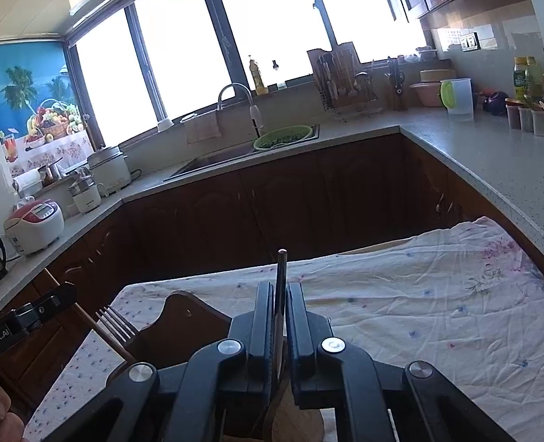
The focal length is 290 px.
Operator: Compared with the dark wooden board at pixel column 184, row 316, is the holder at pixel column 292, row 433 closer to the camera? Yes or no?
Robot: Yes.
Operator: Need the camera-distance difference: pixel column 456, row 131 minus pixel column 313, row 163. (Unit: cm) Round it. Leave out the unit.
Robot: -39
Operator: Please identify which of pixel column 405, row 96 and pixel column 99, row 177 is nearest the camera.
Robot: pixel column 405, row 96
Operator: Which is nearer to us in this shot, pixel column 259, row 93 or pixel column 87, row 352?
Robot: pixel column 87, row 352
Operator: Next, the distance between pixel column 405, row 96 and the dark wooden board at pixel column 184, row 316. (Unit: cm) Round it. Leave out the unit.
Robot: 148
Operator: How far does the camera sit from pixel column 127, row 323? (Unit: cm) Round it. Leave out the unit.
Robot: 21
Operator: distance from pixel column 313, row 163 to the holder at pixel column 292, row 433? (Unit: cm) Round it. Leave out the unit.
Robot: 104
